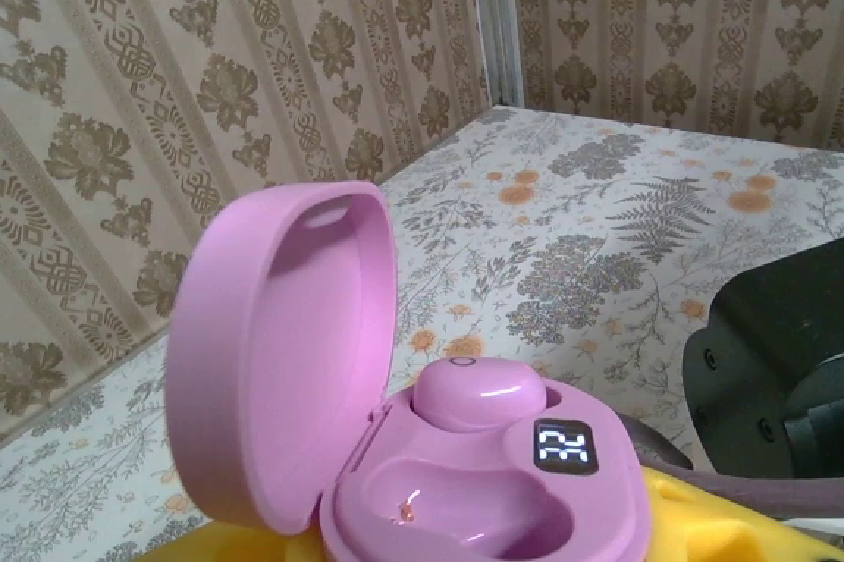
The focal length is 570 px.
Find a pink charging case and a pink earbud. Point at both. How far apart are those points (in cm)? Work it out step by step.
Pink charging case: at (477, 501), depth ≈ 7.1 cm
Pink earbud: at (464, 395), depth ≈ 8.5 cm
Difference in the image plane ≈ 1.1 cm
Depth difference = 8.5 - 7.1 = 1.4 cm
Total distance = √(difference in the image plane² + depth difference²) = √(1.1² + 1.4²) = 1.8 cm
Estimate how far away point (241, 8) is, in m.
0.546
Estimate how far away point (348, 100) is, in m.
0.681
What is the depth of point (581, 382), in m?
0.418
